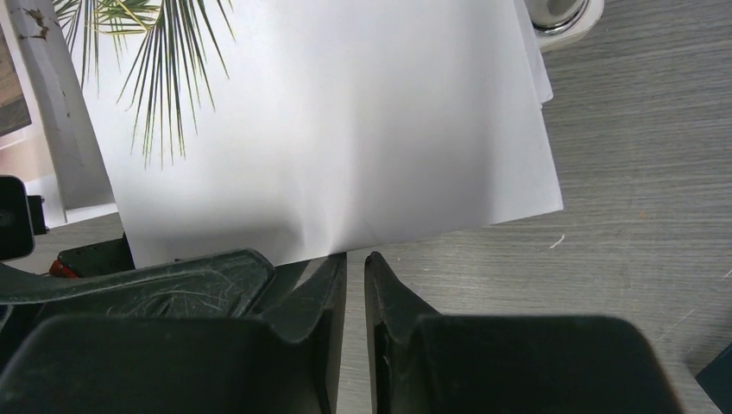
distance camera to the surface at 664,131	8.2 inches.
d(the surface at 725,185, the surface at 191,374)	10.9 inches.
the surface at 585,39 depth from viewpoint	8.5 inches.
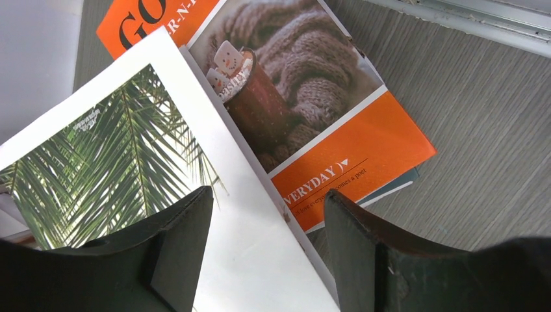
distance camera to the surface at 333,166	8.1 inches.
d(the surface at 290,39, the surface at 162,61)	3.5 inches.
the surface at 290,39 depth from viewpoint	7.9 inches.
